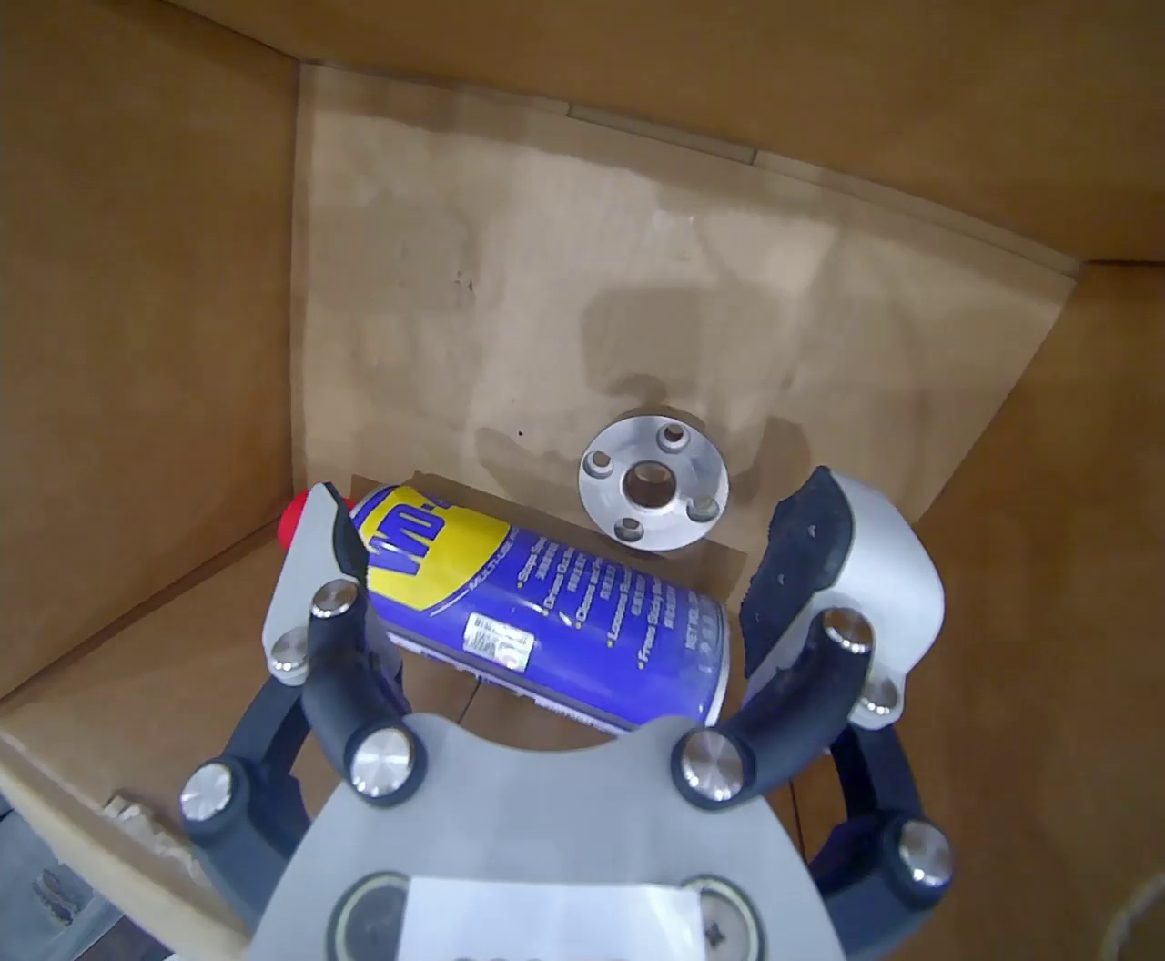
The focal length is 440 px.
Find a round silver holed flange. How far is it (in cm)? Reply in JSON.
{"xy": [653, 484], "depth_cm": 17.3}
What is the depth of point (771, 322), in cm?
14.9
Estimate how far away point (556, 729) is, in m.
0.18
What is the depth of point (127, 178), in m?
0.12
